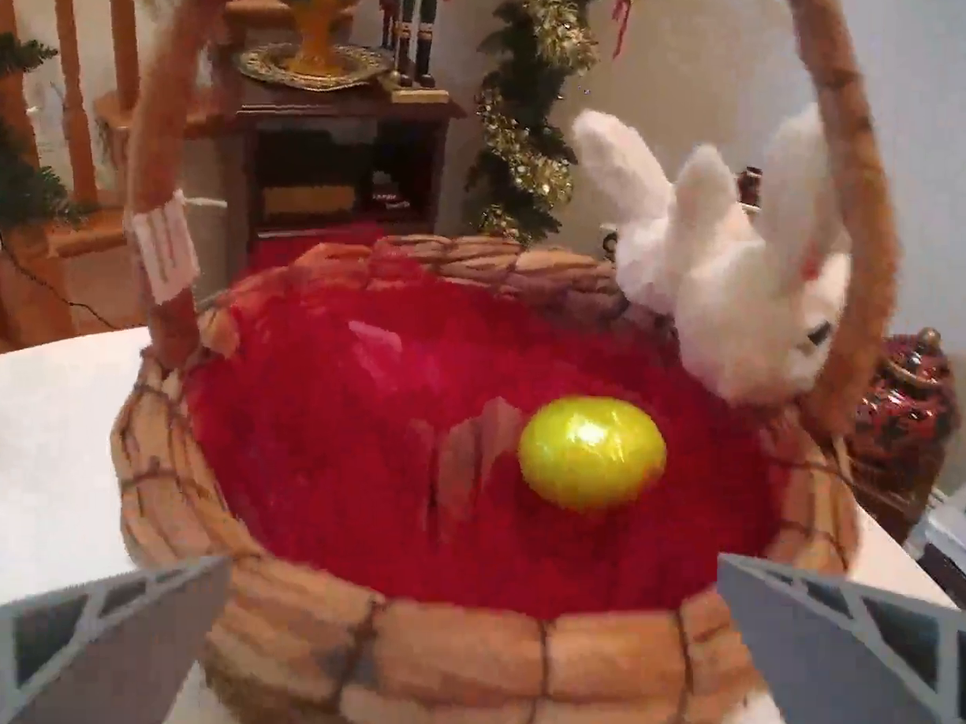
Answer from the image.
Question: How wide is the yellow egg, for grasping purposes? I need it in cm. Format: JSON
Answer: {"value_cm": 4.4}

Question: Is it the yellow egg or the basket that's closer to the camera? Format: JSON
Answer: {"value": "basket"}

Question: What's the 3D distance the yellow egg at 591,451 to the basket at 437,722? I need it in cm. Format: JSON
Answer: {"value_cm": 9.0}

